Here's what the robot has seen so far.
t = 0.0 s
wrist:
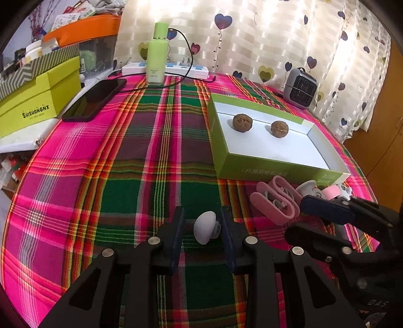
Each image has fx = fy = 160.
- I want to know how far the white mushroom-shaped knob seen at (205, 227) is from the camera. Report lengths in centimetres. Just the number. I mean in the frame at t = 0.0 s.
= 10.4
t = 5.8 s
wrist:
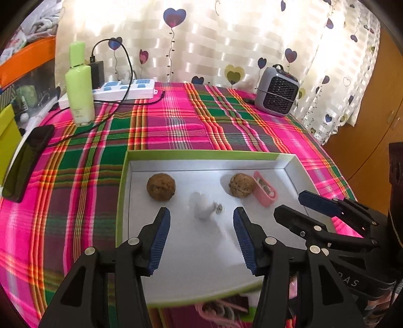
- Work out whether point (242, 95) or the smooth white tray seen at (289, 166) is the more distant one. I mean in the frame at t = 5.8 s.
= point (242, 95)
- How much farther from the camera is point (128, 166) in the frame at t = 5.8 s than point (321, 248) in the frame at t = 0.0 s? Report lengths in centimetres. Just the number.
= 9.1
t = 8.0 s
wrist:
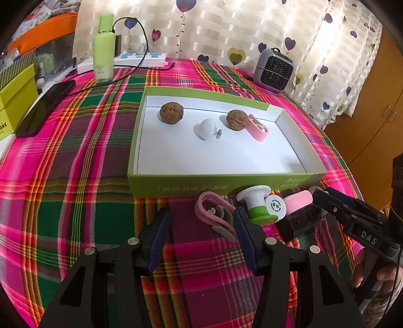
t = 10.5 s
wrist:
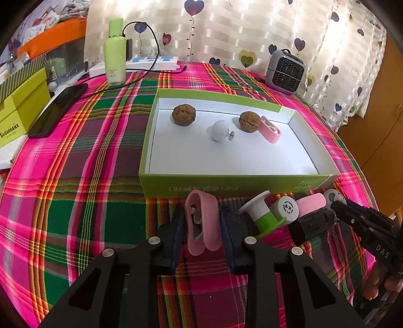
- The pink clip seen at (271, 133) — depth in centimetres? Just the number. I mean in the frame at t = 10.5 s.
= 19.9
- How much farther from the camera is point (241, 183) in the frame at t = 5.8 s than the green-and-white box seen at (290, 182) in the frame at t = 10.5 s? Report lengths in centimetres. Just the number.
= 3.3
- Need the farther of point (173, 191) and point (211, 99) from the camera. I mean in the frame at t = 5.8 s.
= point (211, 99)
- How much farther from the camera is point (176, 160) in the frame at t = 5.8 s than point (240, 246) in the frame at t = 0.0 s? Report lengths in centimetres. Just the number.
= 10.1
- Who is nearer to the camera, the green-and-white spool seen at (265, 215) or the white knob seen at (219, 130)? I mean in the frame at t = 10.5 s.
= green-and-white spool
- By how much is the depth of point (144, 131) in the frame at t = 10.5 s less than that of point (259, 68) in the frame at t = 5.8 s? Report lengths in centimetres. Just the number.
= 25.2
